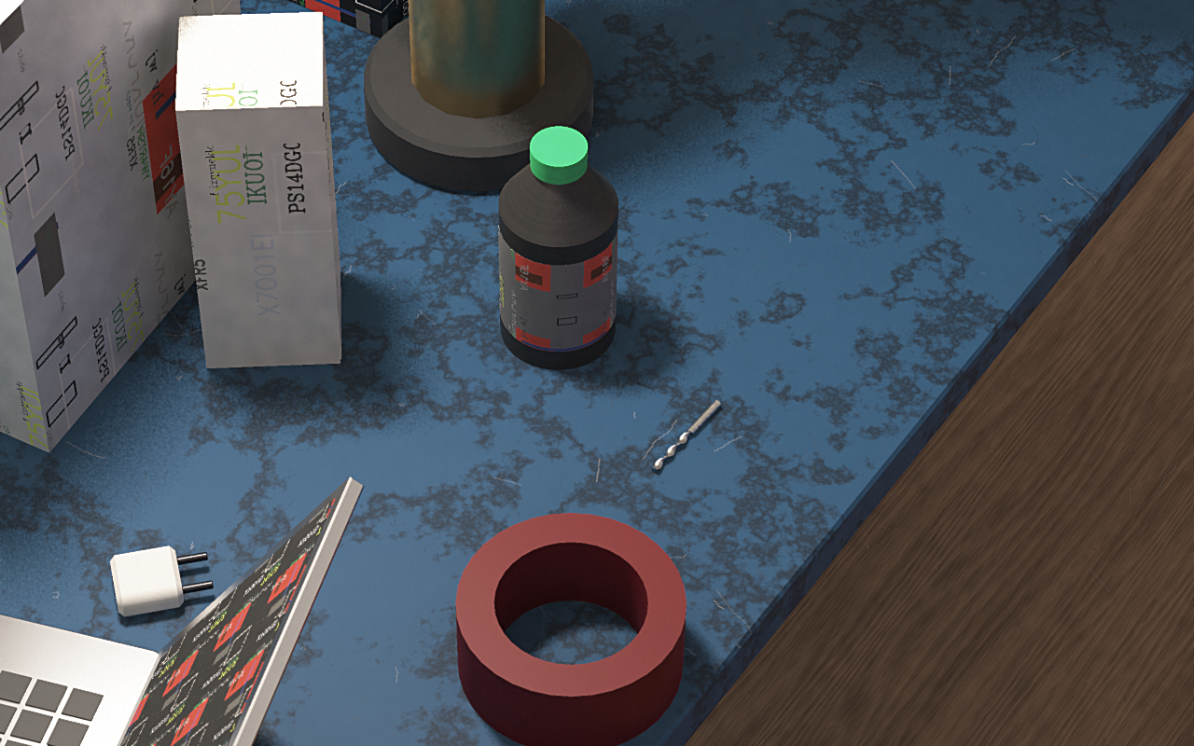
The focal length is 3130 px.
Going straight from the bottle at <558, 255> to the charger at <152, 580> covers 0.27m.
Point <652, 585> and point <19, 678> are 0.32m apart.
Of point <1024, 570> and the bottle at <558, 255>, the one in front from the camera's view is the bottle at <558, 255>.
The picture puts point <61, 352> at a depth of 1.63m.
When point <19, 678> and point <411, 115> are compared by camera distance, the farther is point <411, 115>.
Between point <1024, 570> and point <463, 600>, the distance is 1.00m.
